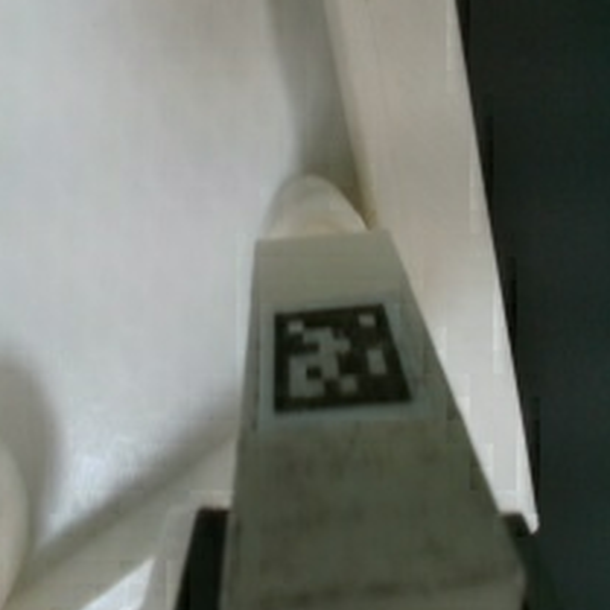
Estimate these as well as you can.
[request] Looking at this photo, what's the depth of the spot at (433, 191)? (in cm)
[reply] Approximately 11.7 cm
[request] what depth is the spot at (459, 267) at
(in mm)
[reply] Approximately 121 mm
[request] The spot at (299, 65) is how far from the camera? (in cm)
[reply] Approximately 13.6 cm
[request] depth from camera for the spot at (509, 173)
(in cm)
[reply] Approximately 14.7 cm
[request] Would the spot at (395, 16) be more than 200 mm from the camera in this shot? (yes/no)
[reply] No
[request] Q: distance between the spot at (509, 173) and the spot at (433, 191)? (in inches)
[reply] Approximately 1.8 in
